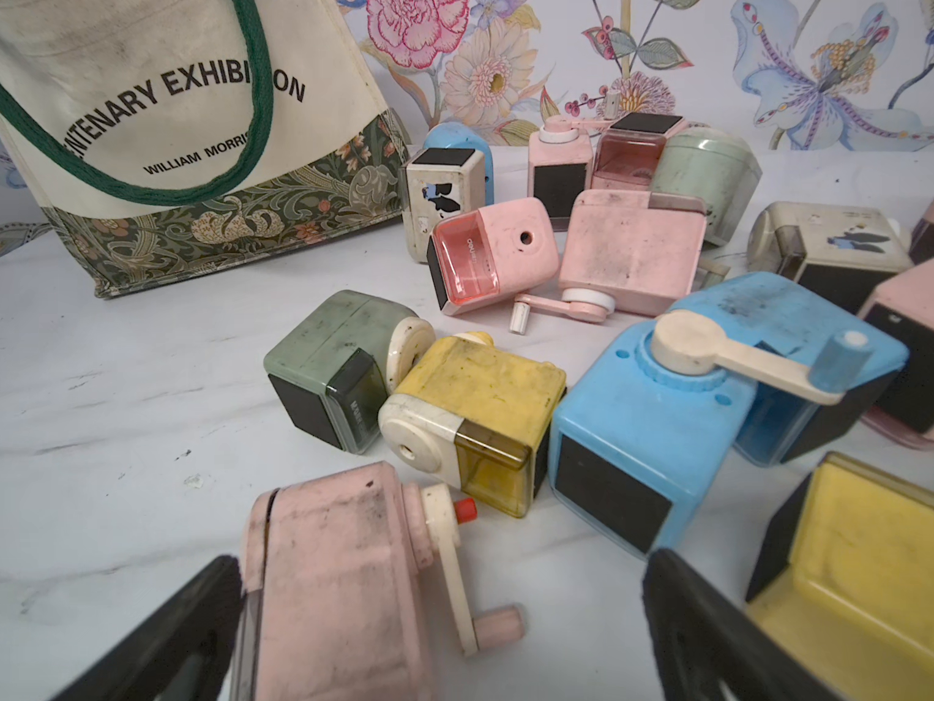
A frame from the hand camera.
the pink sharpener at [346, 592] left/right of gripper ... left
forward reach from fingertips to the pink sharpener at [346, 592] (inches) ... 1.0
